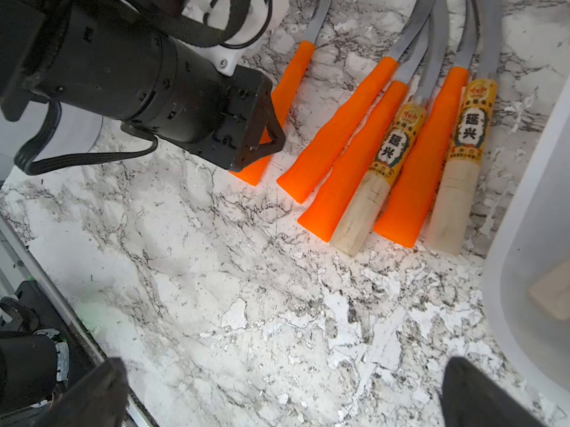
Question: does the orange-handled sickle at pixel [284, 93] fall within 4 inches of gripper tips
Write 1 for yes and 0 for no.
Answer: 0

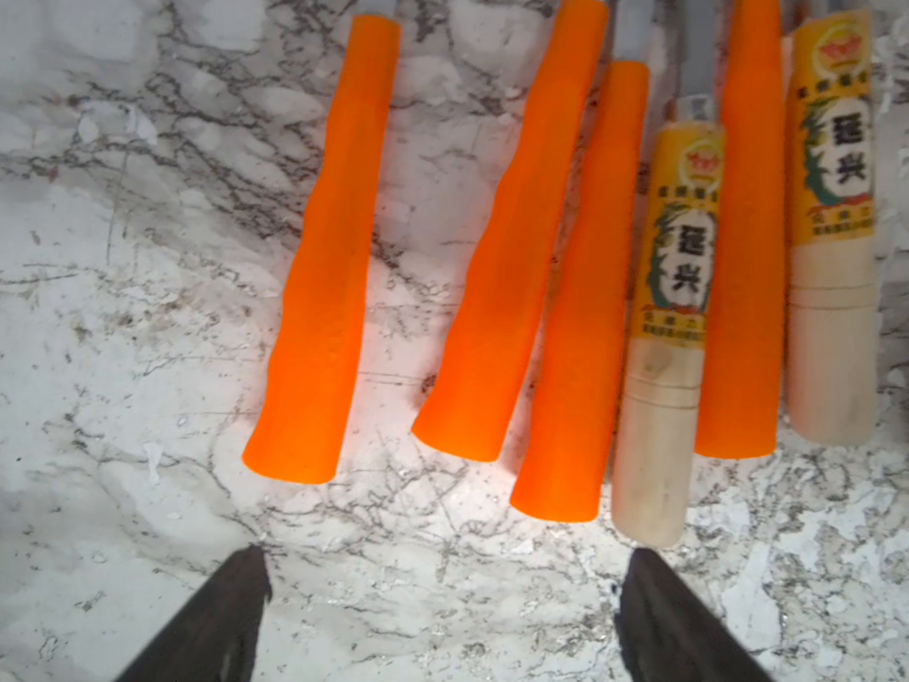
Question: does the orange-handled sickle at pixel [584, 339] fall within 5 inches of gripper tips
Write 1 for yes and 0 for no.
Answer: 1

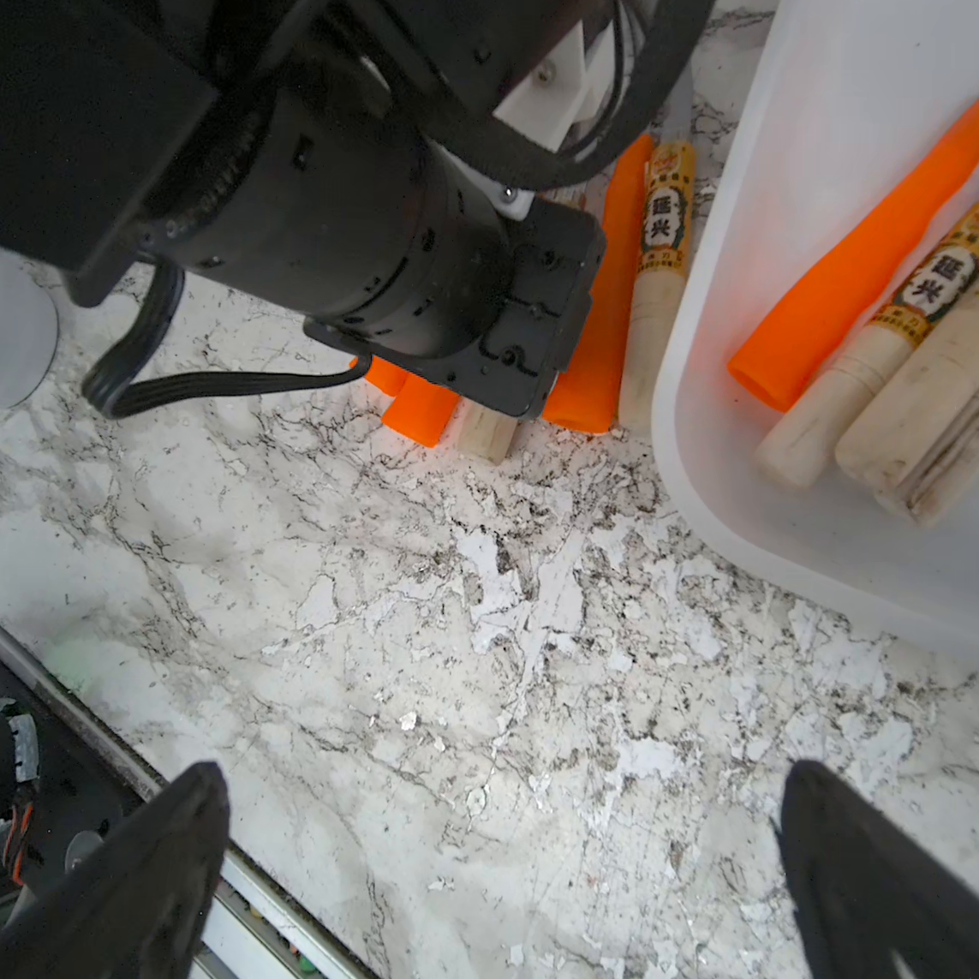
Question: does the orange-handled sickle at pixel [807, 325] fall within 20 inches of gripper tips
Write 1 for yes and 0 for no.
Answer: 1

